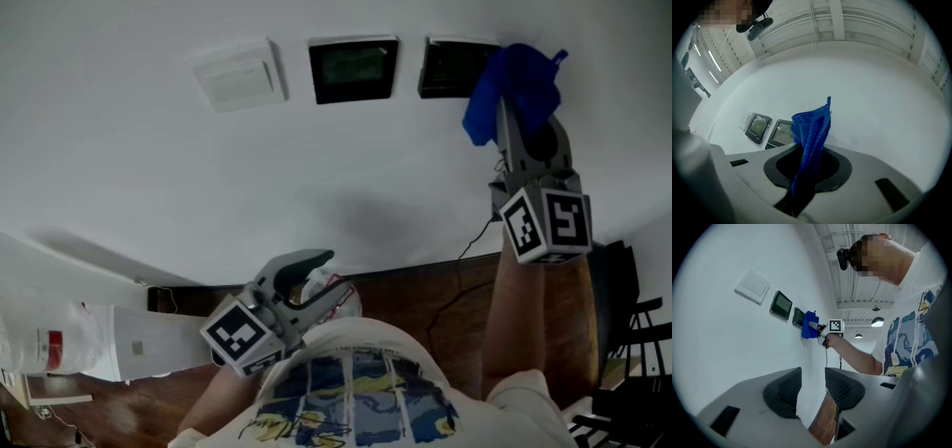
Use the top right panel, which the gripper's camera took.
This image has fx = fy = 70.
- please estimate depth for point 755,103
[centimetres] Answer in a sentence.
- Its depth is about 26.0 centimetres.
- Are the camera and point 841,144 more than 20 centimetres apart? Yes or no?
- no
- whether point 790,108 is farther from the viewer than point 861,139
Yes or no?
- yes
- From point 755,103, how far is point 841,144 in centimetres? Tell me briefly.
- Approximately 37.6 centimetres.
